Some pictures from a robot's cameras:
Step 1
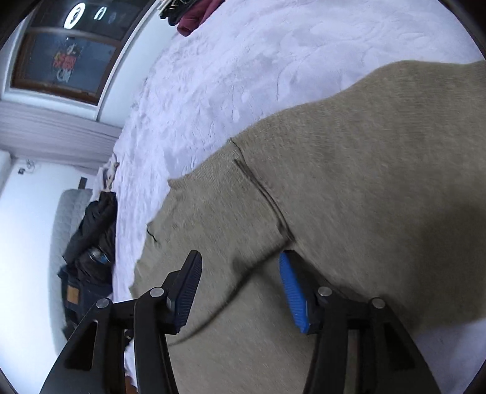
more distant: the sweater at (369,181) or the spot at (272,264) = The spot at (272,264)
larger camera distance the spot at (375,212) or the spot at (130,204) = The spot at (130,204)
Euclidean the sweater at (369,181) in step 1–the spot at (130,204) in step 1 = 54.2cm
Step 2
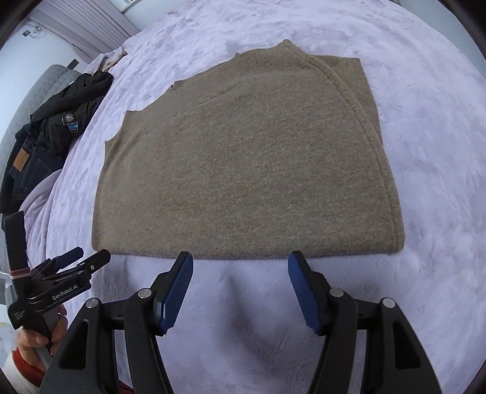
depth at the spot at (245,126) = 20.3cm
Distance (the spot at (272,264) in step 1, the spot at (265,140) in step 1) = 9.2cm
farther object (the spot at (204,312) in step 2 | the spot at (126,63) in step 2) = The spot at (126,63) in step 2
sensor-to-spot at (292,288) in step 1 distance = 8.3cm
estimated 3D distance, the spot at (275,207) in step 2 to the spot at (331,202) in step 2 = 4.8cm
